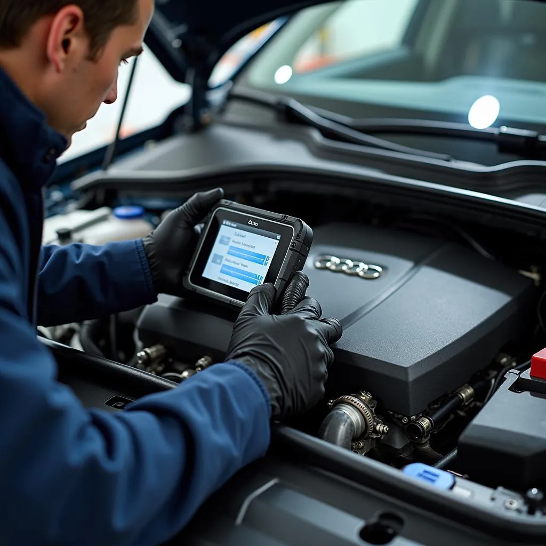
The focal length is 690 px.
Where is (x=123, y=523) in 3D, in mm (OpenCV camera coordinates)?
(-149, 251, 693)

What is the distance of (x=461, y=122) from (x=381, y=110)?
0.67ft

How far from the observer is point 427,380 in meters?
0.99

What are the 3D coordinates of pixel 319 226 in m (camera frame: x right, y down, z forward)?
(0.10, -0.11, 1.57)

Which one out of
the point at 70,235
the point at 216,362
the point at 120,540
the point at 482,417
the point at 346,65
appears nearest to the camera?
the point at 120,540

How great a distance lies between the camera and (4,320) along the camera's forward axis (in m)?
0.69

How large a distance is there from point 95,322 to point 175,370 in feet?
0.97

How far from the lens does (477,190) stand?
51.6 inches

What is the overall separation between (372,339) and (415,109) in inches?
30.1

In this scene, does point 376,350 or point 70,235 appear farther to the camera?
point 70,235

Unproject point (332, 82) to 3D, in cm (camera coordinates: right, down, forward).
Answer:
(16, -50, 182)

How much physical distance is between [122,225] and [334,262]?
0.59 metres

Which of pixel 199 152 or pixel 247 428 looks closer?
pixel 247 428

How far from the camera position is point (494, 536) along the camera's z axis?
0.74 m

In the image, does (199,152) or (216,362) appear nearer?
(216,362)

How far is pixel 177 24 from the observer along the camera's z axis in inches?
69.7

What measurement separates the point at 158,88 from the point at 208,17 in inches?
191

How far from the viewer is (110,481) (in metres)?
0.69

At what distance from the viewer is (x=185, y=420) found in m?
0.77

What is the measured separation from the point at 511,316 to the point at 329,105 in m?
0.79

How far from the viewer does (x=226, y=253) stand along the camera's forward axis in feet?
3.92

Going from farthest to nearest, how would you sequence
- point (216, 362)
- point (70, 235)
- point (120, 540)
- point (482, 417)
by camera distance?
point (70, 235), point (216, 362), point (482, 417), point (120, 540)

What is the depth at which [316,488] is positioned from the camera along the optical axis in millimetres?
827
